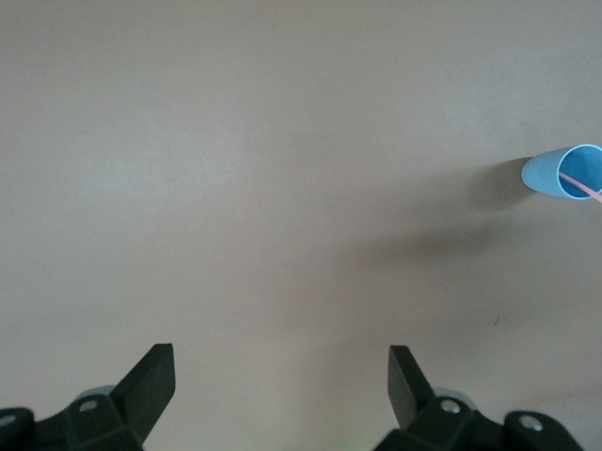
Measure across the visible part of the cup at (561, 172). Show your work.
True span ≈ 6.8 cm
Edges: (561, 148), (561, 196)
Apparent span = 196 - 148 = 48 px
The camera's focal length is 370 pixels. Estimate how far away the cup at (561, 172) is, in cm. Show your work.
Distance from the camera = focal length · true span / apparent span = 370 · 6.8 / 48 = 52.4 cm
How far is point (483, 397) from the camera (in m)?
0.66
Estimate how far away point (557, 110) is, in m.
0.59
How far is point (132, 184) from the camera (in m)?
0.59
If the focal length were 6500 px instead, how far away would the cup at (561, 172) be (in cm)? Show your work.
Distance from the camera = focal length · true span / apparent span = 6500 · 6.8 / 48 = 920.8 cm
